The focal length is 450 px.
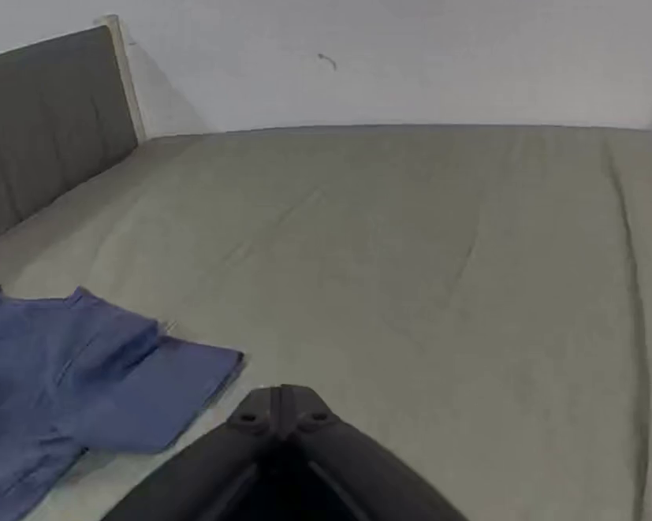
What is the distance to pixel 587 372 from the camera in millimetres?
371

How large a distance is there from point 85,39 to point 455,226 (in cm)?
99.1

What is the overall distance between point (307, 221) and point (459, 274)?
24.8cm

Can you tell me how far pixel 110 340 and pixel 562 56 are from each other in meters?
1.029

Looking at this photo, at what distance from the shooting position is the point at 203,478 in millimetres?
76

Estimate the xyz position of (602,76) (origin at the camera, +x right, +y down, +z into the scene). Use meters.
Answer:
(0.653, -0.400, 0.854)

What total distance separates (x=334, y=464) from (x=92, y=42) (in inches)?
47.87

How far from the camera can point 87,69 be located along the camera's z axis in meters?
0.953

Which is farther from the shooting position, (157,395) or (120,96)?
(120,96)

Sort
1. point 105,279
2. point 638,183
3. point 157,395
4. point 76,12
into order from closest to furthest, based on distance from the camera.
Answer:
point 157,395 → point 105,279 → point 638,183 → point 76,12

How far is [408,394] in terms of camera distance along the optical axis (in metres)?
0.385

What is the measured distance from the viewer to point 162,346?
460mm

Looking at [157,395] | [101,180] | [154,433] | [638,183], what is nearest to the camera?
[154,433]

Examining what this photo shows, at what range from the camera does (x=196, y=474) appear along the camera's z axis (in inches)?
3.04

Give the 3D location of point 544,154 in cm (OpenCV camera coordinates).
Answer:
(42.9, -19.5, 79.4)

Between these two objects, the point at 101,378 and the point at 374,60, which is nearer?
the point at 101,378

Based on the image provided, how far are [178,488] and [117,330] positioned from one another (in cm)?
42.7

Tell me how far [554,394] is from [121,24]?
4.257ft

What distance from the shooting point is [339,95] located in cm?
104.1

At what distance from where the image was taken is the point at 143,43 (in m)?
1.070

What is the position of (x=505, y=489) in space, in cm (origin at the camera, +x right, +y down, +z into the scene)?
(13.6, 17.2, 29.5)

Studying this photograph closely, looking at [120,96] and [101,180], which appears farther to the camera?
[120,96]

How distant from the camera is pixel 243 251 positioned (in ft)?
2.020
